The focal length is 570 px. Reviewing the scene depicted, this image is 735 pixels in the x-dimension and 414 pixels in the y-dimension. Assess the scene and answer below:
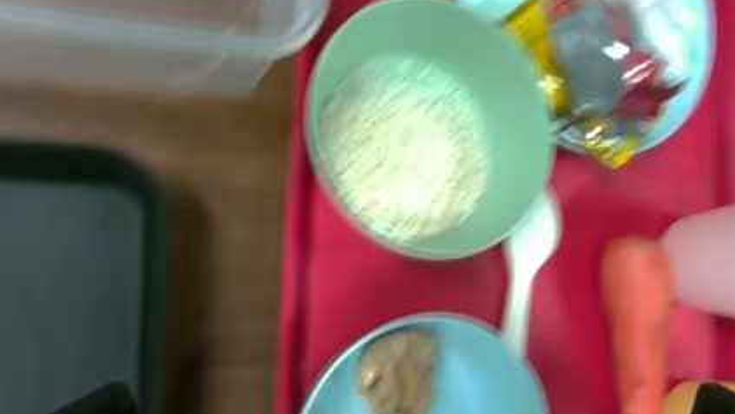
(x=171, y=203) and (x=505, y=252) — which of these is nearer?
(x=171, y=203)

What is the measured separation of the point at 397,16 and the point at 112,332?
185 mm

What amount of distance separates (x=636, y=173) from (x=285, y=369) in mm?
241

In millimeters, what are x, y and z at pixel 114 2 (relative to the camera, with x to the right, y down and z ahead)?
(-111, -90, 261)

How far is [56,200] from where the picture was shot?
0.244m

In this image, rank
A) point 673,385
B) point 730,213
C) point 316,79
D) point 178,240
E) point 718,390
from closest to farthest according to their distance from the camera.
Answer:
1. point 718,390
2. point 316,79
3. point 178,240
4. point 730,213
5. point 673,385

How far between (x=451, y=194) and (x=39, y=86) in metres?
0.189

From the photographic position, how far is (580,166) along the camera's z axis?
1.081ft

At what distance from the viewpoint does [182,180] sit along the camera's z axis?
263 mm

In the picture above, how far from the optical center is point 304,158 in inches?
10.74

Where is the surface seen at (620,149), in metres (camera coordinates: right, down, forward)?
(0.140, -0.032, 0.301)

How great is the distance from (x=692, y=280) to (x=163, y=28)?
0.300m

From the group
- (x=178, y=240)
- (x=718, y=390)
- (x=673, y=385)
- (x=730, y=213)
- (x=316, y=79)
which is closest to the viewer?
(x=718, y=390)

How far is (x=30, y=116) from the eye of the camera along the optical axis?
0.247 m

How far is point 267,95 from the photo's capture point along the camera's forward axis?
277mm

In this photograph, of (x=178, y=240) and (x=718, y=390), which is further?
(x=178, y=240)

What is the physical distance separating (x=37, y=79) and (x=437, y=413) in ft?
0.770

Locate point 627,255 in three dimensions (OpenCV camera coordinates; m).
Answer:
(0.143, 0.027, 0.298)

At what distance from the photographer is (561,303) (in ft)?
1.035

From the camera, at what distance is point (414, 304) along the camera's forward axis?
0.289 m

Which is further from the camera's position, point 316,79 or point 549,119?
point 549,119

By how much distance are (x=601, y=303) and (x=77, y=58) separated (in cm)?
29.0

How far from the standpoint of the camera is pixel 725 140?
36.0cm
